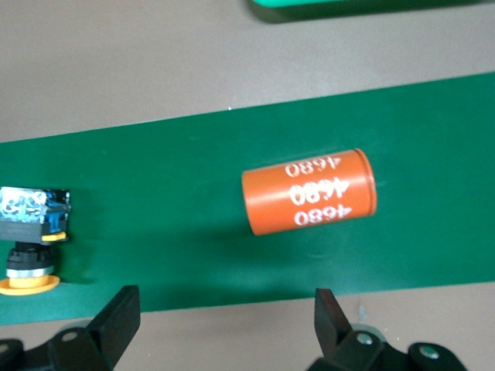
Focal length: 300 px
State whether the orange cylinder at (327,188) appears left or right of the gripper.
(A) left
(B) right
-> B
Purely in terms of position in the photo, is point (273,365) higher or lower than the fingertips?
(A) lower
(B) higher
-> A
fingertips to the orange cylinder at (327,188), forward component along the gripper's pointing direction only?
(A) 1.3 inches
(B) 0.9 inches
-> B
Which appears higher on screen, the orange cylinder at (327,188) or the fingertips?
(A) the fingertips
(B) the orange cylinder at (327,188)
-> B
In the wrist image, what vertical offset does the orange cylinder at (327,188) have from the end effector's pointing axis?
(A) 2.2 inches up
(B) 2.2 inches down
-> A
